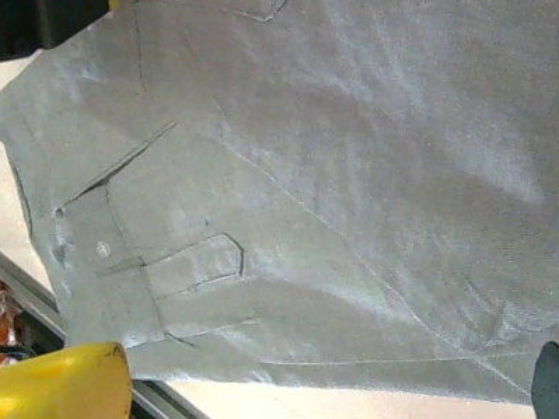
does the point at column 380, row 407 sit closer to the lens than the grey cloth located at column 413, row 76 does No.
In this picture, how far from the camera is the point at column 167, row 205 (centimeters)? Around 33.7 cm.
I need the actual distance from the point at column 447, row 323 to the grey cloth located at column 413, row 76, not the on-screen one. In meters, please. About 0.104 m apart.
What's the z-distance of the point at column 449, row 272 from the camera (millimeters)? About 222 mm.
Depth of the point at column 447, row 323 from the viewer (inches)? It's 9.1 in away.
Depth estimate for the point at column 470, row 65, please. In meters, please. About 0.192 m.
